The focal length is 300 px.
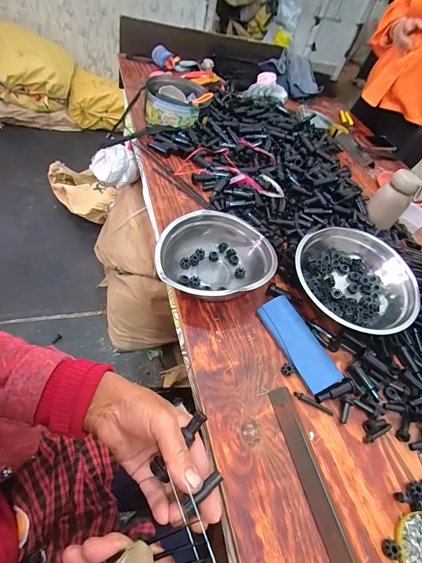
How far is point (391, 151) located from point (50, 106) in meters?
1.931

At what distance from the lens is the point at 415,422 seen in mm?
476

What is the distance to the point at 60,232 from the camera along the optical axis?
1557 mm

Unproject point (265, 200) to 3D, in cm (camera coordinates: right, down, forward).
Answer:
(12.7, -18.8, 71.5)

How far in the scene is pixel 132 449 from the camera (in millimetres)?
295

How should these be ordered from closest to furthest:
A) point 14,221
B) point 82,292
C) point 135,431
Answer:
point 135,431
point 82,292
point 14,221

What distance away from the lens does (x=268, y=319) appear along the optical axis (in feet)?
1.688

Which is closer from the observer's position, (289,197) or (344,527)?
(344,527)

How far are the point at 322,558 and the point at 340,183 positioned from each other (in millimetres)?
748

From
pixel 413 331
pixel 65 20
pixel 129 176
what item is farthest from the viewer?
pixel 65 20

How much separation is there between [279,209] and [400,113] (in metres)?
0.910

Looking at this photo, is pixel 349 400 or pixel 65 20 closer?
pixel 349 400

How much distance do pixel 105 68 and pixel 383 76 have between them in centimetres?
199.4

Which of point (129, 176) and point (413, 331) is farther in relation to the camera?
point (129, 176)

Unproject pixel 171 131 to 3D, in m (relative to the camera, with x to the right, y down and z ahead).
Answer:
(-0.106, -0.404, 0.824)

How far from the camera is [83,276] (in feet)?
4.609

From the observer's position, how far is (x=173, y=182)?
71.4 centimetres

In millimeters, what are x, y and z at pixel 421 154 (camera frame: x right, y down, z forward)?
(884, -533, 1286)

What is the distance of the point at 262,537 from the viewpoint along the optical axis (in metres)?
0.346

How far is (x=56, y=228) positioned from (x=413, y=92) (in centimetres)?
164.4

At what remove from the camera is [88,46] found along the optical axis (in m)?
2.180

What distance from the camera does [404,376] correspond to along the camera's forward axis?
1.658 feet

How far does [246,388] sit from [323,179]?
55.8cm
